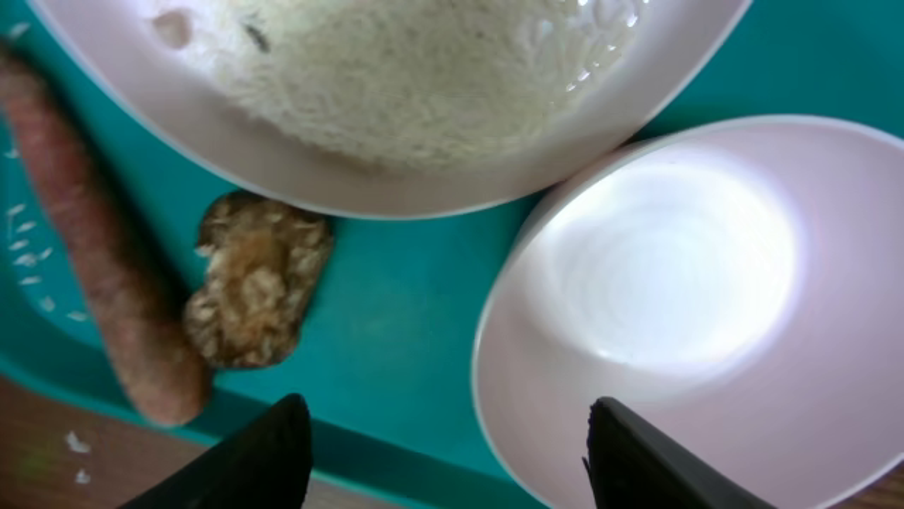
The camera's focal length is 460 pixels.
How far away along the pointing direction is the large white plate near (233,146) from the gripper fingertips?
Roughly 2 in ahead of the tips.
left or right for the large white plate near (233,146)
I'd say left.
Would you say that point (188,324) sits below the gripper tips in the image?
No.
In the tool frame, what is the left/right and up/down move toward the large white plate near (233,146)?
Move 2 in left and 2 in up.
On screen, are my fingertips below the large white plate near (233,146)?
Yes.
